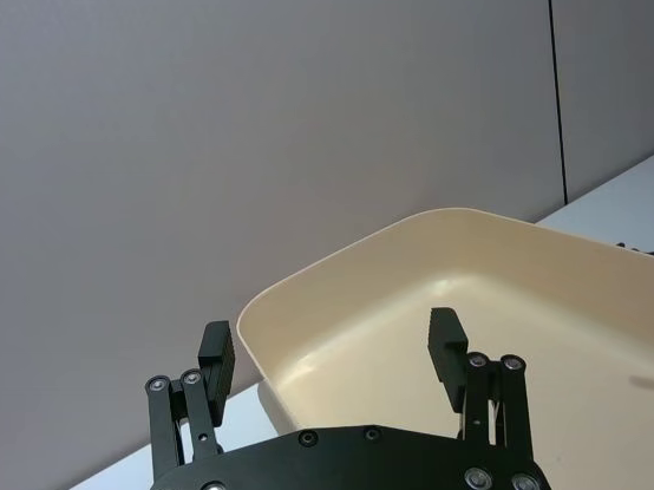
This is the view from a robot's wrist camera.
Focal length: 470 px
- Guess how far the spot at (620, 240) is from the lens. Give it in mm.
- Roughly 483 millimeters
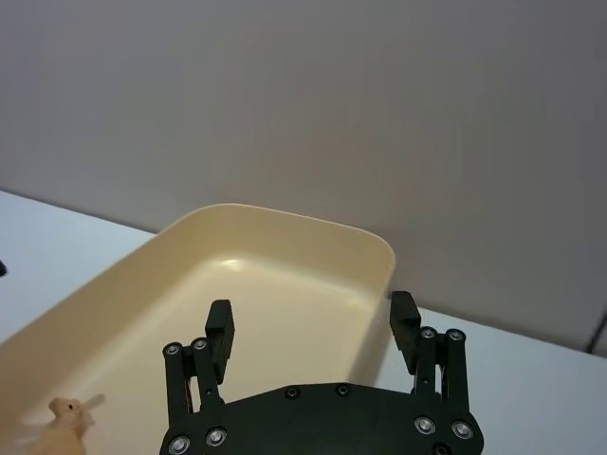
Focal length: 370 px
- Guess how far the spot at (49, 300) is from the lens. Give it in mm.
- Roughly 445 millimeters
